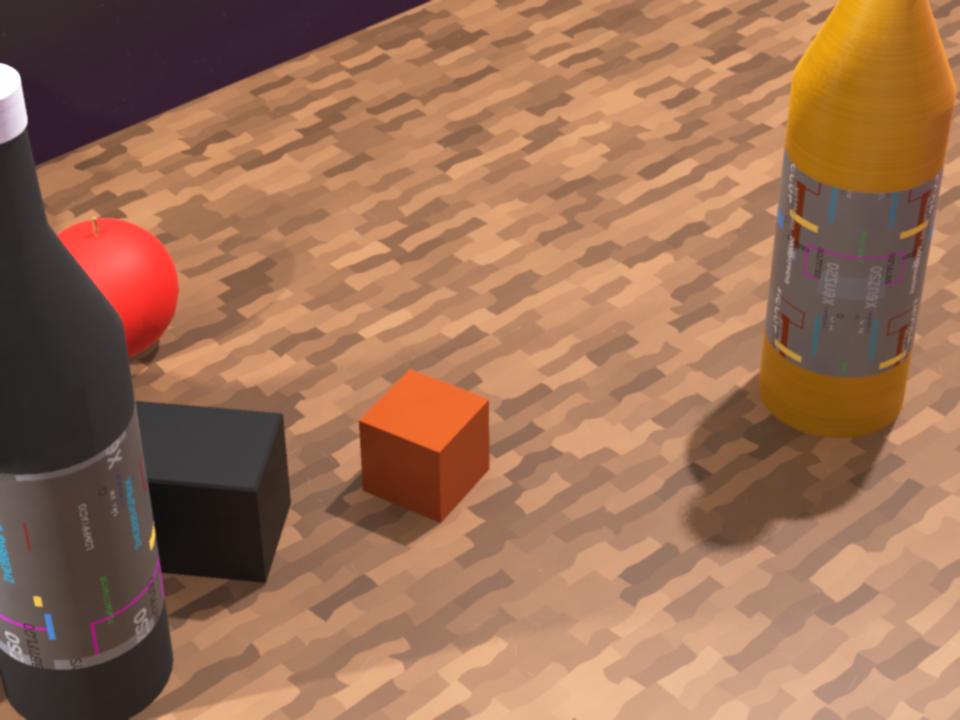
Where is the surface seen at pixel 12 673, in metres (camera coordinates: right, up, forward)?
(-0.201, -0.135, 0.826)

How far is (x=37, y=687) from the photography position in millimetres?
821

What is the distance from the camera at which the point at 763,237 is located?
1128mm

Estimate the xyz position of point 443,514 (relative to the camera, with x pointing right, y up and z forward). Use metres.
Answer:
(-0.018, -0.075, 0.938)

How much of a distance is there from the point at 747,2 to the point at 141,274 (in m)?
0.548

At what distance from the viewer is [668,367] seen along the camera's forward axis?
103.3 cm

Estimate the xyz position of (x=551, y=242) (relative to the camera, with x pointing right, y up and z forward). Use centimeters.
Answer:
(4.2, 6.9, 112.5)

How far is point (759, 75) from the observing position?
50.19 inches

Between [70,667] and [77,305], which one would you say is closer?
[77,305]

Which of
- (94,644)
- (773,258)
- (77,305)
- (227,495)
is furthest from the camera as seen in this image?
(773,258)

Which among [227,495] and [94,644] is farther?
[227,495]

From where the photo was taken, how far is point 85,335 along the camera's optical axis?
0.729 m

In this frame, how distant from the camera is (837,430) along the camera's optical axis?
0.984m

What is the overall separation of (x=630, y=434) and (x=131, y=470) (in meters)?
0.305

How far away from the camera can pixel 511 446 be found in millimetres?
983

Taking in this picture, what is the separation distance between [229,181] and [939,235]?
16.82 inches

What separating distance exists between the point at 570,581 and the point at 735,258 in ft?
0.925

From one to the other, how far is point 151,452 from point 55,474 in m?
0.144

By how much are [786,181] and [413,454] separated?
0.222 metres

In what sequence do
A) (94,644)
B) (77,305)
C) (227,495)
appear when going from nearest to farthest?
(77,305)
(94,644)
(227,495)

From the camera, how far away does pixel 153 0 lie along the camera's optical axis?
4.270 feet

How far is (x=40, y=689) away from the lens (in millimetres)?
822

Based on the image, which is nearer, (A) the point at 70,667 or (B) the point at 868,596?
(A) the point at 70,667
